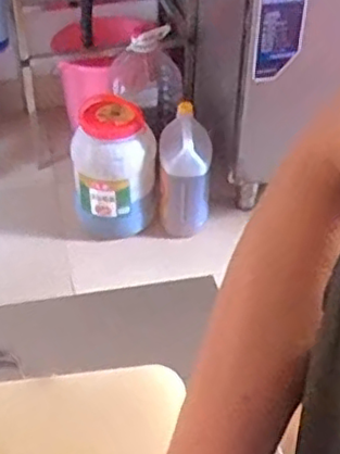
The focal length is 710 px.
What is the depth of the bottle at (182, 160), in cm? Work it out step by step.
Opposite edges: (185, 100), (185, 237)
Physical size ≈ 35.5 cm
Apparent size = 237 - 100 = 137 px
Depth = focal length * physical size / apparent size = 710 * 35.5 / 137 = 184.0 cm
